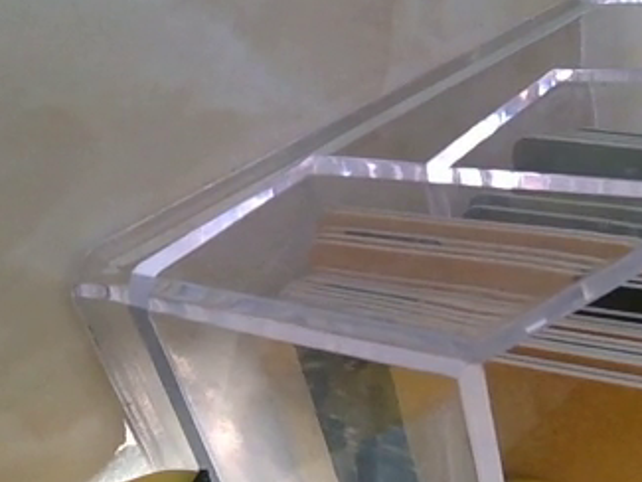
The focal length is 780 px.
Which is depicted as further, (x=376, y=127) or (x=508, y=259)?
(x=376, y=127)

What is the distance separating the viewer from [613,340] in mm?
76

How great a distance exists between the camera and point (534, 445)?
82 millimetres

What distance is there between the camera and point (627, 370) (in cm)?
7.3

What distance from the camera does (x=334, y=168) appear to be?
104 mm

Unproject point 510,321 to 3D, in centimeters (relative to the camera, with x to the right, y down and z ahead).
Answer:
(1.7, 0.7, 7.0)

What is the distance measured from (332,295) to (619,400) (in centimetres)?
3.1

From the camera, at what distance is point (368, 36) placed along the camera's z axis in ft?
0.345

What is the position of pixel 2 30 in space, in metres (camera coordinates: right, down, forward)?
(-0.032, -0.021, 0.078)

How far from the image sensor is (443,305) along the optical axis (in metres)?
0.076

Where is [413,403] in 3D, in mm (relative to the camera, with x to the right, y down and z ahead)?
(9, 15, 72)

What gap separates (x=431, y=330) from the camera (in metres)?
0.071

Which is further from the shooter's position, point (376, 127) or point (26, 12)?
point (376, 127)

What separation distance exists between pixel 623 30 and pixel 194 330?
8.8 cm

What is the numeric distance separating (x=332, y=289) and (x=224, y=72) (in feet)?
0.098

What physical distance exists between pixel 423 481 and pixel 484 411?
1.2 centimetres

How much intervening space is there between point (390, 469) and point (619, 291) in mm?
30

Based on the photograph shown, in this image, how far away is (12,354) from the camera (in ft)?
0.291

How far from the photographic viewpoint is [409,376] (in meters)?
0.070

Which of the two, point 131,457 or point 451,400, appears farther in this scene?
point 131,457
